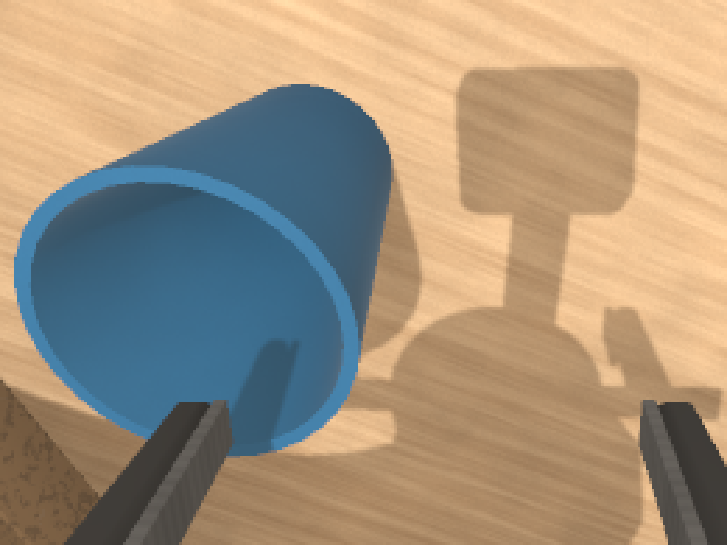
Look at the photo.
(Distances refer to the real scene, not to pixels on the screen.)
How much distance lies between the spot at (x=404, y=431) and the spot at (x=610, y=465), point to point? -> 2.8 inches.
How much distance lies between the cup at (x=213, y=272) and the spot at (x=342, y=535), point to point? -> 5.4 inches.
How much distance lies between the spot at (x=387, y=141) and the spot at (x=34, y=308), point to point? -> 3.7 inches.
